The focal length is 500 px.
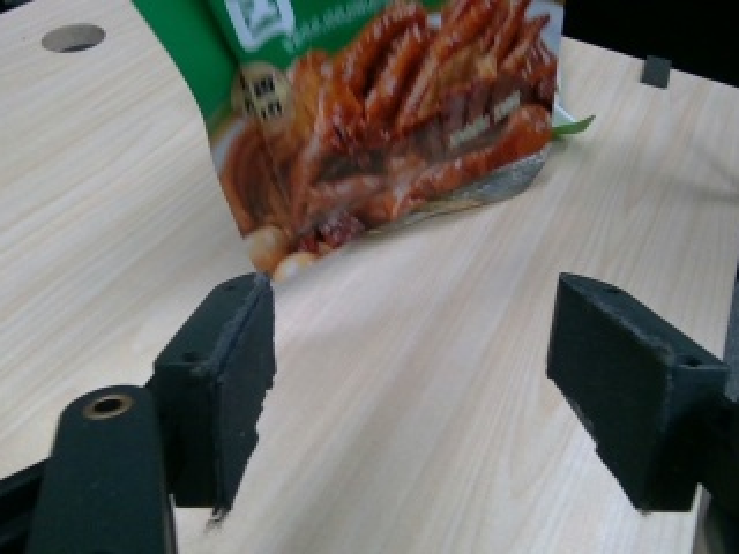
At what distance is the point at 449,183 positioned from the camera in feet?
0.901

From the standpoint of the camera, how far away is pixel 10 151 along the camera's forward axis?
0.322 meters

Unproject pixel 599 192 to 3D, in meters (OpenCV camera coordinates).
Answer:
(0.148, -0.054, 0.322)

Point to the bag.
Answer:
(400, 128)

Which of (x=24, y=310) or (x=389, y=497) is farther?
(x=24, y=310)

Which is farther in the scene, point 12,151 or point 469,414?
point 12,151

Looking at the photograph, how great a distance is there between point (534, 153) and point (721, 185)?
0.139m

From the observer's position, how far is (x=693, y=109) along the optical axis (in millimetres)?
388

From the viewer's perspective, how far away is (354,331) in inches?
9.85

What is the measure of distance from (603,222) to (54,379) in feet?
1.014

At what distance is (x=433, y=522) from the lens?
19.8cm

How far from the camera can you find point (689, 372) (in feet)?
0.229

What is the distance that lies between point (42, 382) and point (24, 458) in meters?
0.035

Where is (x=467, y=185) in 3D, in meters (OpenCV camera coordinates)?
(0.057, -0.053, 0.291)

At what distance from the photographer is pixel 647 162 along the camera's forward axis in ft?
1.127

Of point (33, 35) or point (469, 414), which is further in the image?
point (33, 35)

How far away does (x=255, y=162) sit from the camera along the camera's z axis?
0.668 feet

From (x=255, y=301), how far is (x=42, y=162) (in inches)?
12.01
